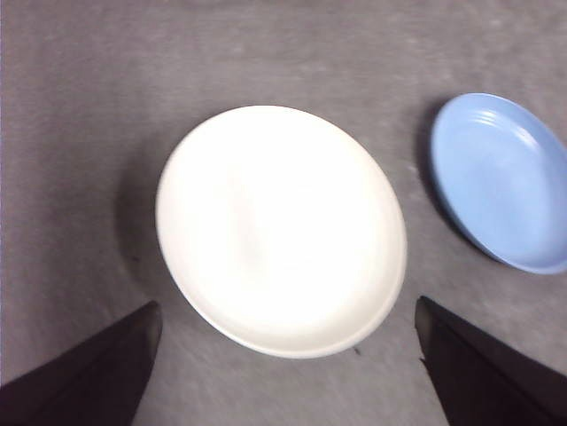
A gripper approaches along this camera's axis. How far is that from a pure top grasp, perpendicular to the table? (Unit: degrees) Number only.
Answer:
28
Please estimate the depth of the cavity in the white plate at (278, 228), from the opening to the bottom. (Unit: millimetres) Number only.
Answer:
27
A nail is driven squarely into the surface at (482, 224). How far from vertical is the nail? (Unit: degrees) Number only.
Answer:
3
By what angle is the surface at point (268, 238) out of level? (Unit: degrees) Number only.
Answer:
2
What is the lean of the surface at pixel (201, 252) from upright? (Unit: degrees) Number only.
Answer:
70
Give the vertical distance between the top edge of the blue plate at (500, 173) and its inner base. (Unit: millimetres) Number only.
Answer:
16
